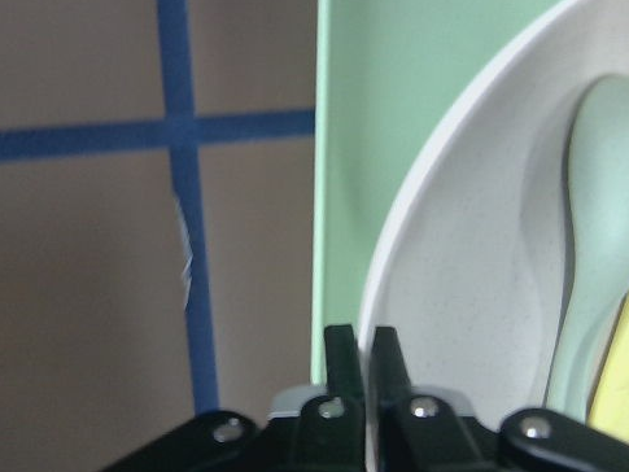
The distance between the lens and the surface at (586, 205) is 16.8 centimetres.
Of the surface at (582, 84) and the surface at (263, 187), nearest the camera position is the surface at (582, 84).
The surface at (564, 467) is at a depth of 10.3 centimetres.
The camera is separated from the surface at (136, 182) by 20.4 centimetres.
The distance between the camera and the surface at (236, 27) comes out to 19.7 centimetres.
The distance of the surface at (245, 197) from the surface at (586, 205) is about 11.1 centimetres.
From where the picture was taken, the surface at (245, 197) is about 21.6 centimetres away.
